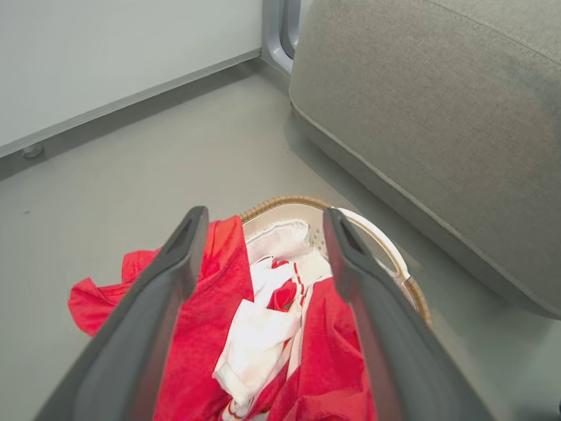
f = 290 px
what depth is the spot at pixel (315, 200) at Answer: About 370 millimeters
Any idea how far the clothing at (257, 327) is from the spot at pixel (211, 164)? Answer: About 378 millimeters
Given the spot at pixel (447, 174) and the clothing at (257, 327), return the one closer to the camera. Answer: The clothing at (257, 327)
